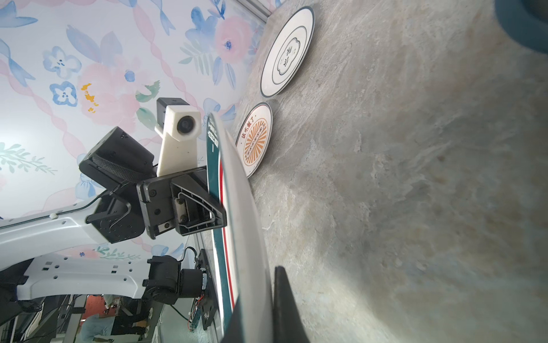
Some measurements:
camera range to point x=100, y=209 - 29 centimeters
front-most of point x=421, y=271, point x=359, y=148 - Point x=421, y=271
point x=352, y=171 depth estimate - 23 centimeters
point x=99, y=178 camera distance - 25 centimeters
